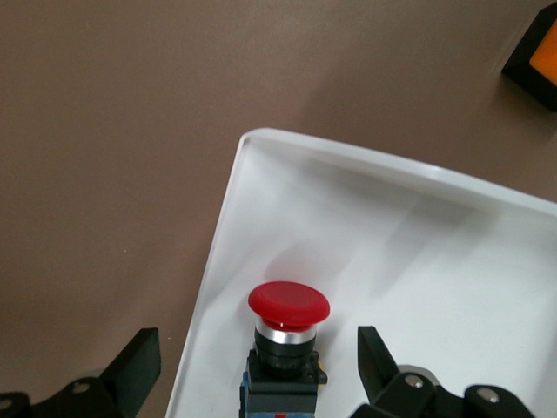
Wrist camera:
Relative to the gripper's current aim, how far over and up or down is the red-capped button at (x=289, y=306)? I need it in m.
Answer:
0.015 metres to the right, 0.014 metres up.
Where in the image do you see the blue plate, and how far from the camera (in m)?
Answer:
No blue plate visible.
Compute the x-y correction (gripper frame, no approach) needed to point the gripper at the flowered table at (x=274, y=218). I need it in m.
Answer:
Not found.
